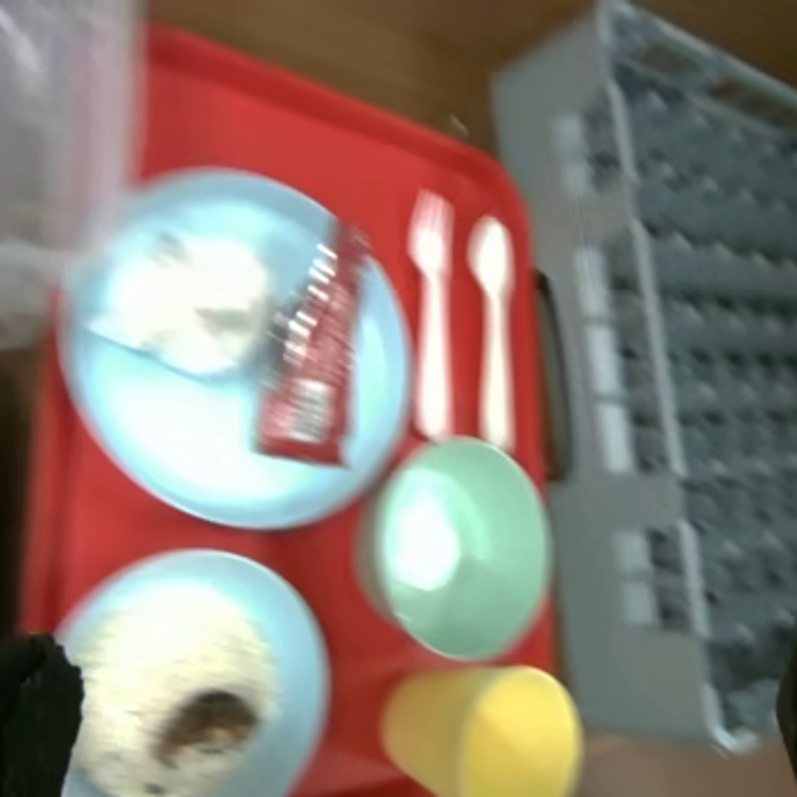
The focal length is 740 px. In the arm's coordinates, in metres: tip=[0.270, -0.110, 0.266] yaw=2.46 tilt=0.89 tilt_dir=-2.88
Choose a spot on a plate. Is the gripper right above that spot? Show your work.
Plate: at (168, 420)
Going straight down, the gripper lands at: (47, 601)
Error right in the image: about 0.044 m
Error up in the image: about 0.085 m
Image right, in the arm's axes = (cos(yaw), sin(yaw)) = (cos(2.46), sin(2.46)) = (-0.777, 0.630)
Image up, in the arm's axes = (-sin(yaw), cos(yaw)) = (-0.630, -0.777)
Move = error right * image right + error up * image up = 0.044 * (-0.777, 0.630) + 0.085 * (-0.630, -0.777) = (-0.088, -0.038) m
New position = tip + move = (0.270, -0.110) + (-0.088, -0.038) = (0.182, -0.148) m
Length of the move = sqrt((-0.088)^2 + (-0.038)^2) = 0.096 m
Lined up (within 0.02 m)? 0.096 >= 0.02, so no
